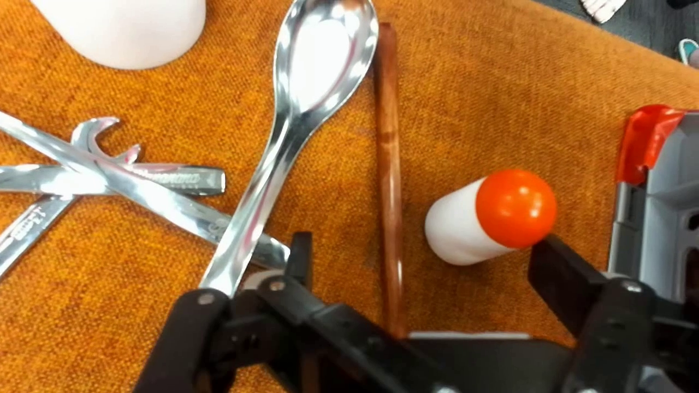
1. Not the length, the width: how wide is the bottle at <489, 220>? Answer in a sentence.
The span of the bottle at <489, 220> from edge to edge is 2.9cm.
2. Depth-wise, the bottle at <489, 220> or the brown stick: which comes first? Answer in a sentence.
The nearer to the camera, of the bottle at <489, 220> and the brown stick, is the bottle.
